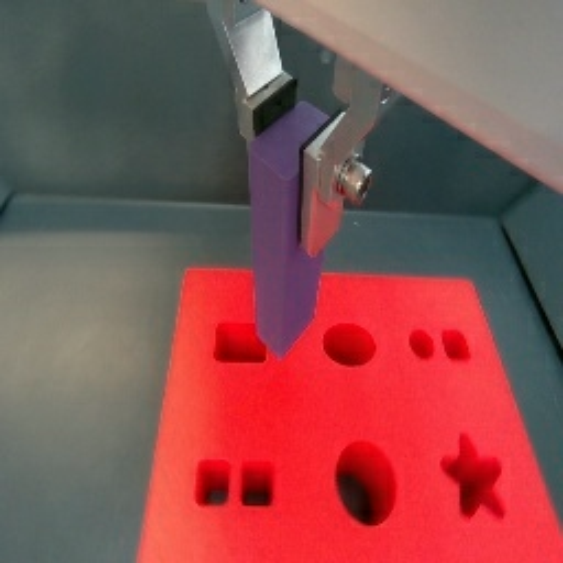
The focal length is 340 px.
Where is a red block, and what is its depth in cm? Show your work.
Pixel: (394, 429)
Edges: (161, 416), (520, 416)
Apparent size = 520 - 161 = 359 px
Real size ~ 22.7 cm
Distance = focal length * real size / apparent size = 340 * 22.7 / 359 = 21.5 cm
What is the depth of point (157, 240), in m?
0.340
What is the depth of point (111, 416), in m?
0.254
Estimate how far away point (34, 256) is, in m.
0.321
